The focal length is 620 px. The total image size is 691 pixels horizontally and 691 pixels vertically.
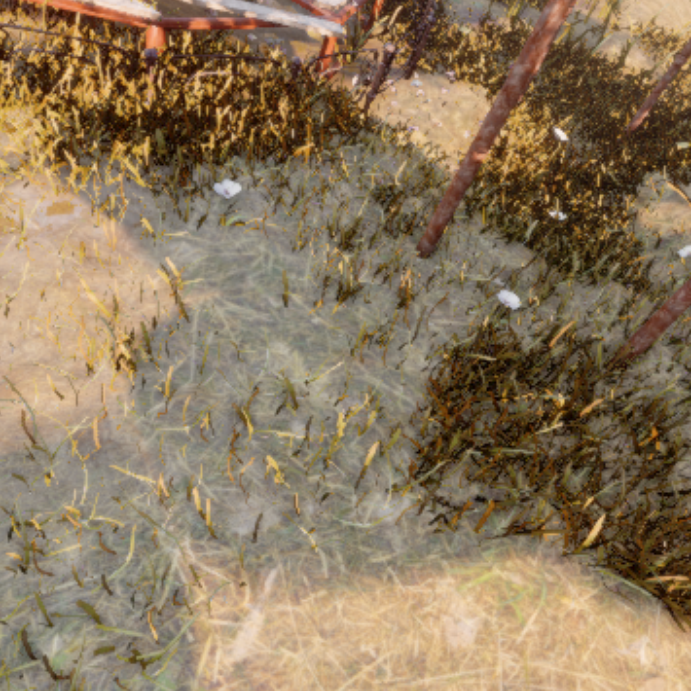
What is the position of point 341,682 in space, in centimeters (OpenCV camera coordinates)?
(-2, 195, 339)

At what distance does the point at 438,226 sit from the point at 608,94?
11.2 m

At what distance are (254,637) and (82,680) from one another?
1.00 meters

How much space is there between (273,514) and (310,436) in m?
0.71

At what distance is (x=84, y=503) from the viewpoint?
380 centimetres

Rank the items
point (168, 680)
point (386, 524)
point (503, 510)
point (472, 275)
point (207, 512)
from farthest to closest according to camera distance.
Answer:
point (472, 275)
point (503, 510)
point (386, 524)
point (207, 512)
point (168, 680)

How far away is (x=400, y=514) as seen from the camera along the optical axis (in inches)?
168

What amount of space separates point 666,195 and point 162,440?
9.06 m

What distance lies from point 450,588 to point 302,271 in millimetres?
3119

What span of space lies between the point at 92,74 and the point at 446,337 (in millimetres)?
5413

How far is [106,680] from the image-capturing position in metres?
3.07

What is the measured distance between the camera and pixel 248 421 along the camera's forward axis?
13.9ft

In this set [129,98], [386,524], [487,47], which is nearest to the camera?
[386,524]

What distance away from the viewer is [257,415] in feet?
15.0

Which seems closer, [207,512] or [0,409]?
[207,512]

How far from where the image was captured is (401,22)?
14039 millimetres

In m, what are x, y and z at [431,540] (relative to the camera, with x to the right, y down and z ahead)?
(0.57, 1.35, 4.19)

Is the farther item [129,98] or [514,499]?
[129,98]

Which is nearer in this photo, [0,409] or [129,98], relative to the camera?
[0,409]

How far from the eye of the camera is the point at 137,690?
10.1 feet

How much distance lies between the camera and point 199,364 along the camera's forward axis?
480cm

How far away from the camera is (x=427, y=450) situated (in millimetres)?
4292

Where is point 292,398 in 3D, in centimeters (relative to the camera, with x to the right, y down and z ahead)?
(-40, 41, 455)
